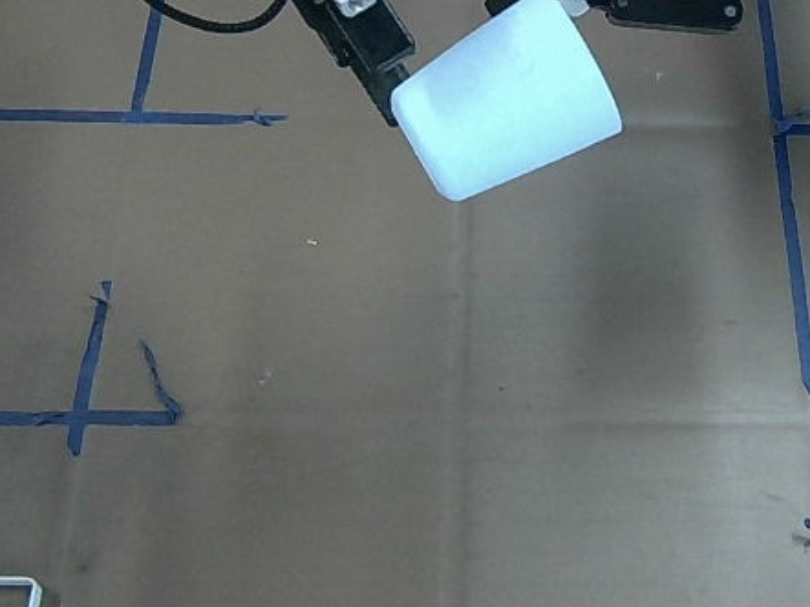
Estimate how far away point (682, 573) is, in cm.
80.9
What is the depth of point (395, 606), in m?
0.794
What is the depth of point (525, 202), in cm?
93.8
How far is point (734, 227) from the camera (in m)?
0.939
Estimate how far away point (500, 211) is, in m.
0.936
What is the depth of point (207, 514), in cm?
81.2
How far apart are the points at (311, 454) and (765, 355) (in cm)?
31.5
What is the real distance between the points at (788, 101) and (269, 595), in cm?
52.7
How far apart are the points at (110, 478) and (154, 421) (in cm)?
4.4
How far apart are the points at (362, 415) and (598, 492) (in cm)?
16.5
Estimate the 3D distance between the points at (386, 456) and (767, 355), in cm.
27.0
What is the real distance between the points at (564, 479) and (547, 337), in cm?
10.2
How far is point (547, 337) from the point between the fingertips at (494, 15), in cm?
35.8
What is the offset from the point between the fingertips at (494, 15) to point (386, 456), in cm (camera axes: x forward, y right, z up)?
26.3, -8.5, -24.5
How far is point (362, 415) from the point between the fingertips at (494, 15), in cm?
37.1
